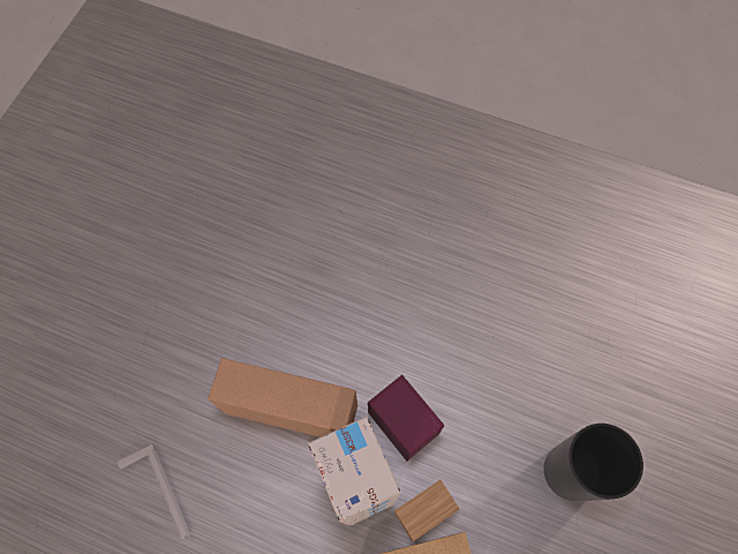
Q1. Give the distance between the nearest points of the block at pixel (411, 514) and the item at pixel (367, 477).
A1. 0.4cm

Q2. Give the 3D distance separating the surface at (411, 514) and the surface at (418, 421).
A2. 7.1cm

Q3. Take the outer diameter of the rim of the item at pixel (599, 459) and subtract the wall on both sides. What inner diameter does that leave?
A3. 4.8cm

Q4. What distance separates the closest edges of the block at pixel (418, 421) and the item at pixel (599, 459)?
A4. 8.9cm

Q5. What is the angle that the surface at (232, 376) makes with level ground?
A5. 0 deg

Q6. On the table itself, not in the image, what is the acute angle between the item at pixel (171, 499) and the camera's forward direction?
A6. 27 deg

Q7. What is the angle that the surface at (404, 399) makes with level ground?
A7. 0 deg

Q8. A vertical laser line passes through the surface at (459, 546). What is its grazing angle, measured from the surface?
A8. 90 deg

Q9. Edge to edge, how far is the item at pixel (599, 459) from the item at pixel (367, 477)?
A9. 12.6cm

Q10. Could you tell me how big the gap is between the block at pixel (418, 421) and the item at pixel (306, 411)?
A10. 1.0cm

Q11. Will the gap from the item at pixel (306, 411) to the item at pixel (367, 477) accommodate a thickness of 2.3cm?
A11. Nope

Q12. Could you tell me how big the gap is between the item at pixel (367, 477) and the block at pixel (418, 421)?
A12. 1.9cm

